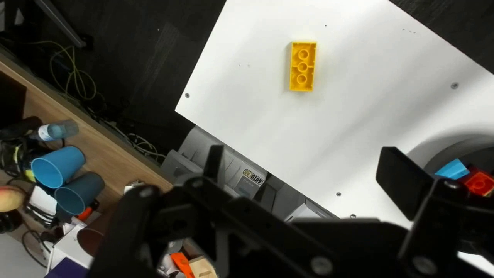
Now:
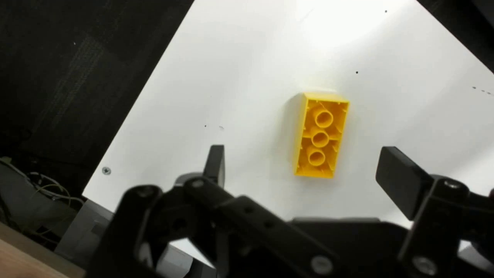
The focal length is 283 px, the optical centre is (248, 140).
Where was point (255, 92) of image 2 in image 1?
[266, 42]
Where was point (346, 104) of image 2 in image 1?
[315, 44]
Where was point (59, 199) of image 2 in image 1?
[149, 155]
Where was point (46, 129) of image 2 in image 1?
[139, 99]
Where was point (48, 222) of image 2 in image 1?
hidden
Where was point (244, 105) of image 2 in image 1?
[260, 51]
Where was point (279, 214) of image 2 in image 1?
[286, 121]
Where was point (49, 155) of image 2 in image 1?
[142, 120]
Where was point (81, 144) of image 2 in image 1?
[164, 111]
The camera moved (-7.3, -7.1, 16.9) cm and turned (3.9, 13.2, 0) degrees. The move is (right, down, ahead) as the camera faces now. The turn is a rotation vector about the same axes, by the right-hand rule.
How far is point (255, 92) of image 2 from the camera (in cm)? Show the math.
Match in image 1: (266, 42)
Lens distortion: small
With the camera's turn undone = (266, 42) rotated by (-3.9, -13.2, 0) degrees = (201, 62)
Shift in x = 201 - 255 = -54 px
Pixels from centre = 201 - 248 = -47 px
Depth = (focal length · move right - pixels from centre · move ahead) / shift = (283 · (-7.3) - (-47) · 16.9) / (-54) = (-2065.9 - (-794.3)) / (-54) = -1271.6 / (-54) = 23.5 cm
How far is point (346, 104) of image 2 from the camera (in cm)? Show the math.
Match in image 1: (315, 44)
Lens distortion: small
With the camera's turn undone = (315, 44) rotated by (-3.9, -13.2, 0) degrees = (248, 67)
Shift in x = 248 - 346 = -98 px
Pixels from centre = 248 - 248 = 0 px
Depth = (focal length · move right - pixels from centre · move ahead) / shift = (283 · (-7.3) - 0 · 16.9) / (-98) = (-2065.9 - 0) / (-98) = -2065.9 / (-98) = 21.1 cm
